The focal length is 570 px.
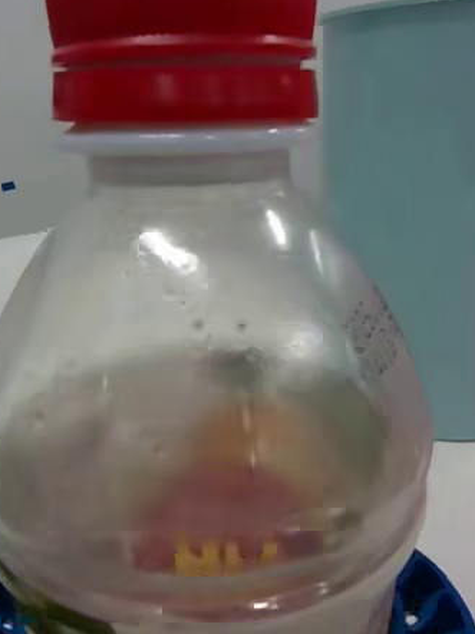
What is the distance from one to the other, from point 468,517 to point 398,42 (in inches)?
8.71

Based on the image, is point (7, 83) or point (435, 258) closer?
point (435, 258)

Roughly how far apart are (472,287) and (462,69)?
3.96 inches

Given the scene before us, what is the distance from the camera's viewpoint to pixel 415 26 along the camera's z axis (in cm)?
25.5

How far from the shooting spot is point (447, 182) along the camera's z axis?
0.27 metres

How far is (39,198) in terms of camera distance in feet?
4.32

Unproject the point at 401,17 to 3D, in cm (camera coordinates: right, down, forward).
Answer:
(7.1, -13.1, 25.7)

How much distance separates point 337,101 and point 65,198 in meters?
1.16

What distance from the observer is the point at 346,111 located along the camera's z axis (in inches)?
11.77

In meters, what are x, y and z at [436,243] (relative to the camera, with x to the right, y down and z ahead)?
(0.098, -0.036, 0.286)

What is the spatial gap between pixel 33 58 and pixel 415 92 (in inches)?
46.71

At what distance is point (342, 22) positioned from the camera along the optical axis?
28.6 cm

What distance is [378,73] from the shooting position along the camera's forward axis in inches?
10.80

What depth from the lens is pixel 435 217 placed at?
28.1 centimetres

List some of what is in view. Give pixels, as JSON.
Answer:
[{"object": "bottle", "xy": [203, 464]}]

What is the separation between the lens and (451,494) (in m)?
0.28
